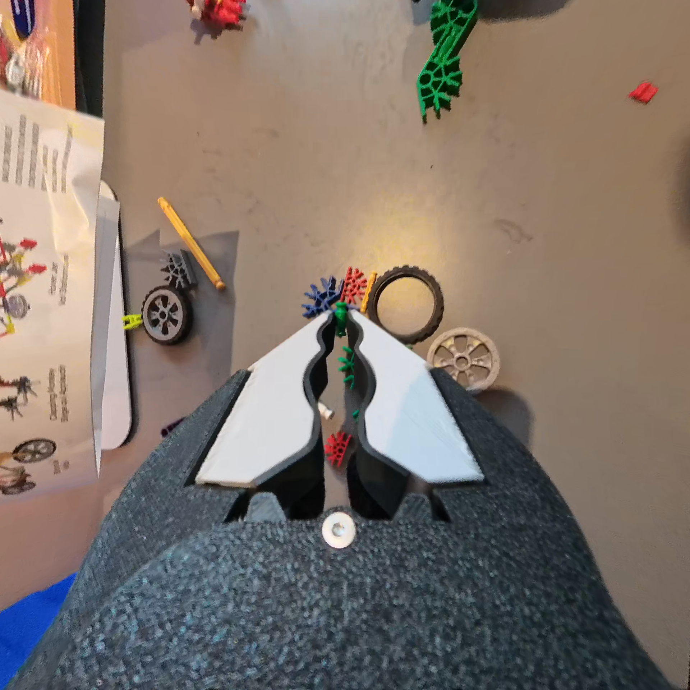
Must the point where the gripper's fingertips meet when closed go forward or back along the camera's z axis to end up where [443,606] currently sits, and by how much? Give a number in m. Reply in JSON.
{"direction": "back", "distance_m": 0.109}

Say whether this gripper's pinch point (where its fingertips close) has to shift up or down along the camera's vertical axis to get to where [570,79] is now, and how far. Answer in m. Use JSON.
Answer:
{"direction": "up", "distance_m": 0.120}

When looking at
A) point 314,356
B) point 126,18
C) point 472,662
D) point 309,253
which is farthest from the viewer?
point 126,18

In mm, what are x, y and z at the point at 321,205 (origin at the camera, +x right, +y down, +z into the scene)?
(-15, -91, 188)

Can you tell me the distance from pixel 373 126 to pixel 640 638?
1.031ft

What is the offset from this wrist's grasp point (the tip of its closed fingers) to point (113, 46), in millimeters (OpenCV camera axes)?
(-185, -223, 79)

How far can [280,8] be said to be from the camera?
190mm

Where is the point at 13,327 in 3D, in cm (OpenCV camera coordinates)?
(-13.6, -0.7, 11.9)

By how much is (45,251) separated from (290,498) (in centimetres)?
14.6

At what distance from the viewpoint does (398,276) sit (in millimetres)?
173

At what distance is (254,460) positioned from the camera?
0.221 feet

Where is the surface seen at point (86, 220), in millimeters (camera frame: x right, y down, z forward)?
(-112, -54, 125)

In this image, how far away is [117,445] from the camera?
0.793 feet

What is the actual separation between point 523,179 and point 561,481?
163mm

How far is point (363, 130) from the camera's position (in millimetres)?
178

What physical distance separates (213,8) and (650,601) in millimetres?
431

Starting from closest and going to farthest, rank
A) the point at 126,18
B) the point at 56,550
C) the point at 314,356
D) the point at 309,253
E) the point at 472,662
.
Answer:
the point at 472,662, the point at 314,356, the point at 309,253, the point at 126,18, the point at 56,550

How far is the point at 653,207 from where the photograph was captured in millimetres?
140

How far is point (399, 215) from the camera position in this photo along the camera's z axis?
17.4 cm

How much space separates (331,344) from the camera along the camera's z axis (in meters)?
0.125

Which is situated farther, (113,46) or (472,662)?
(113,46)

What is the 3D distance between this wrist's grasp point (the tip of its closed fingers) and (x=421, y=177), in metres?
0.096

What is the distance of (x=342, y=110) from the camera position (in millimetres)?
181

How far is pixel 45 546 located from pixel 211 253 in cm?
33.0

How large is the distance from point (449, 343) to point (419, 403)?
0.093 m

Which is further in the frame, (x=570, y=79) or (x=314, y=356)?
(x=570, y=79)

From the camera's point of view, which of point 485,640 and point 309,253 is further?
point 309,253
